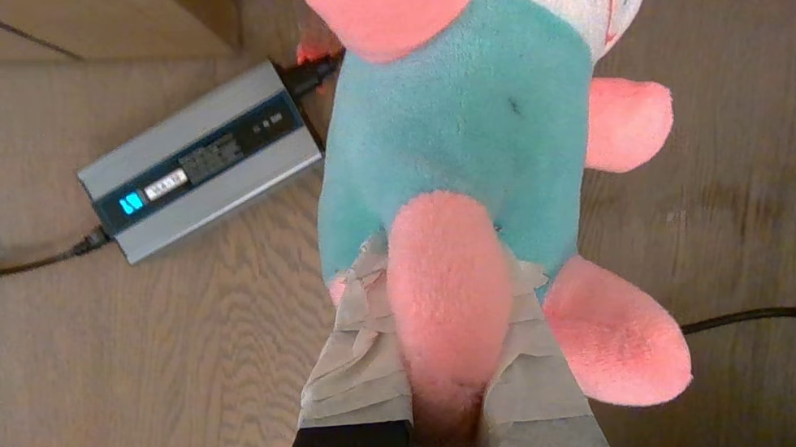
Input: narrower than 0.05 meters, the ribbed silver metal power box at (235,144)?
Output: nope
Input: What does the ribbed silver metal power box at (235,144) measure lengthwise? Roughly is fine. Answer in a sentence.
Output: Lengthwise, the ribbed silver metal power box at (235,144) comes in at around 0.22 meters.
